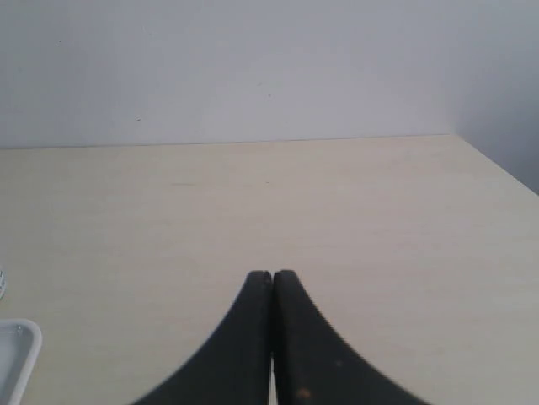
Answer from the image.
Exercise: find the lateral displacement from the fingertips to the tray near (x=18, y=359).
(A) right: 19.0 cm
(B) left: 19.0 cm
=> B
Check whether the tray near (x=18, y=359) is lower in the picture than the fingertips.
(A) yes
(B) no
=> A
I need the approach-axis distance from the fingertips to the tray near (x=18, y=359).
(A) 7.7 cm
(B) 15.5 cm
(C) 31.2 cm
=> B
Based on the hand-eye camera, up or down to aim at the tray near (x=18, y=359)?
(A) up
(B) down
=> B
